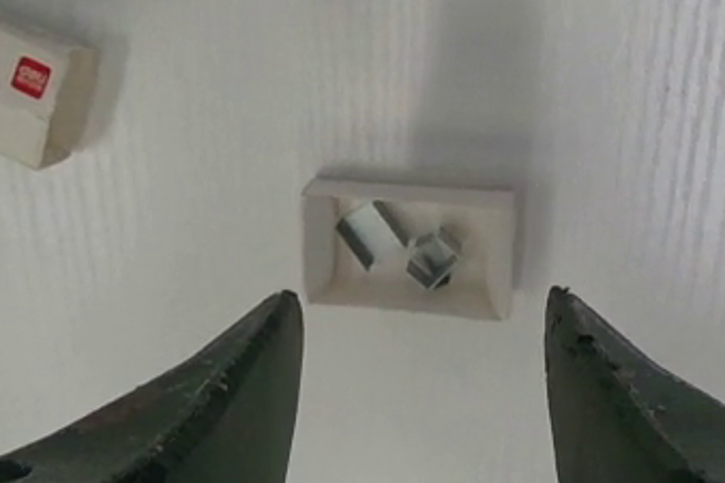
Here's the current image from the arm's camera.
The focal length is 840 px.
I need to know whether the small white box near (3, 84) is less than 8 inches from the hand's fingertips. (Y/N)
Y
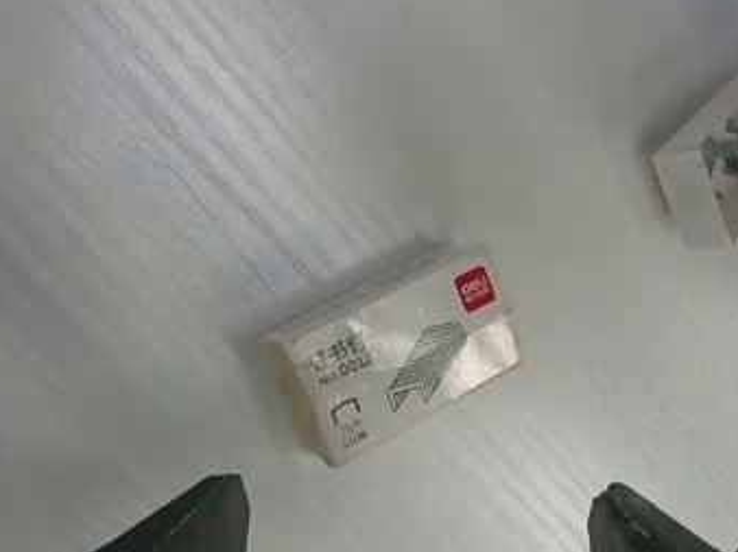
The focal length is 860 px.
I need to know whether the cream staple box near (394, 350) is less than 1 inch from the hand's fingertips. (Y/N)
N
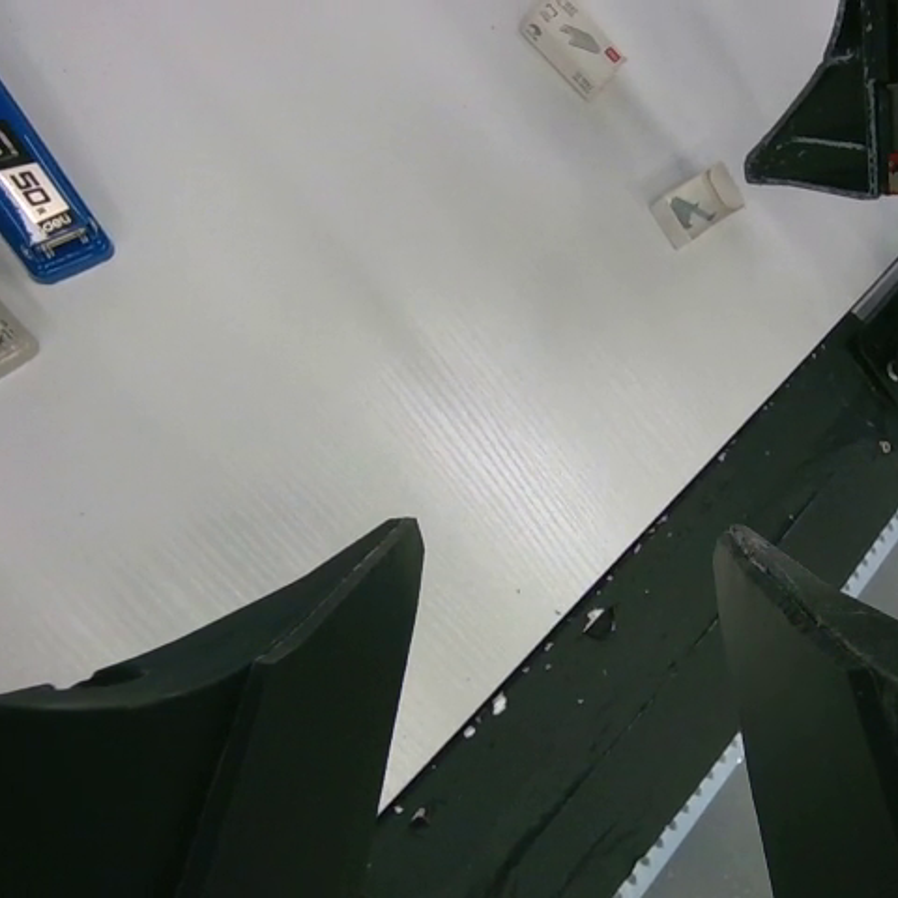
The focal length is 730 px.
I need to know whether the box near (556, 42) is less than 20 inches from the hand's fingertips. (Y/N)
Y
